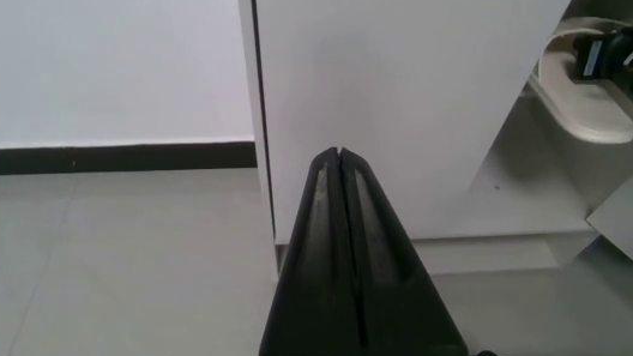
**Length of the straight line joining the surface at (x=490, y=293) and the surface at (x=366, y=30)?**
My estimate is 485 mm.

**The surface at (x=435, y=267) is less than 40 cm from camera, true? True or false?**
false

